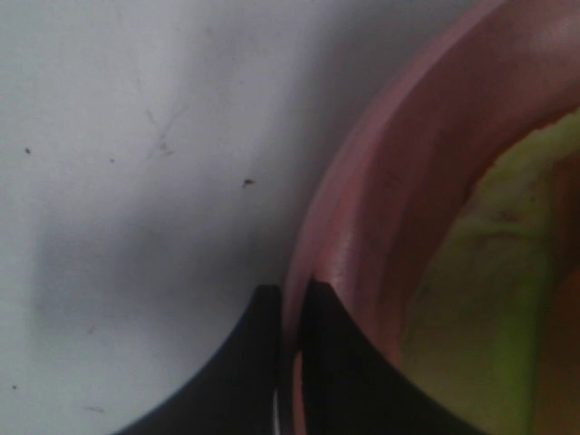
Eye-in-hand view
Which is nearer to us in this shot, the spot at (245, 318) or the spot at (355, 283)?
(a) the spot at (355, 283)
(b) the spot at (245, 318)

b

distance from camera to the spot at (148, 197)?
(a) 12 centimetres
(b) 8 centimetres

a

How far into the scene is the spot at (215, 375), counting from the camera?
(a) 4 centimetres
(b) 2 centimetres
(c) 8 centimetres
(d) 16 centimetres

c

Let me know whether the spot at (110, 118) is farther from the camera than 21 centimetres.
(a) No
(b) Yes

a

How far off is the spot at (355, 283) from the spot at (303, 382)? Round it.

3 centimetres.

